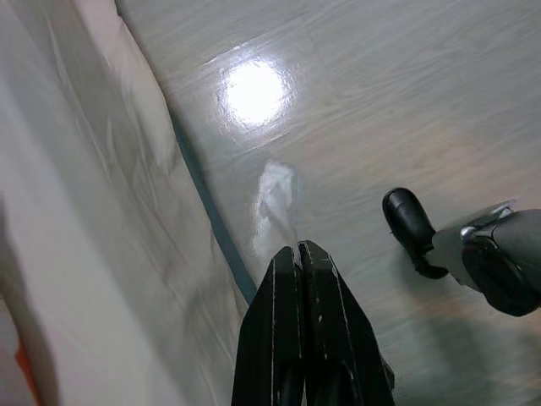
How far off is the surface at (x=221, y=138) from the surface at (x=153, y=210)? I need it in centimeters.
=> 37.6 cm
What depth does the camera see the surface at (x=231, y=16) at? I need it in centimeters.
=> 66.2 cm
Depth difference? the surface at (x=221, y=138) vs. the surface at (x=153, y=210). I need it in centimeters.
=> 35.2 cm
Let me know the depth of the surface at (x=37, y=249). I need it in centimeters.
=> 22.5 cm
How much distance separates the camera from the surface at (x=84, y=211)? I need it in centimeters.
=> 23.7 cm
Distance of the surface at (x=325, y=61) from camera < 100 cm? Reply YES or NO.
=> YES
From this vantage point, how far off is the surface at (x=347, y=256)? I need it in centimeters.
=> 68.5 cm
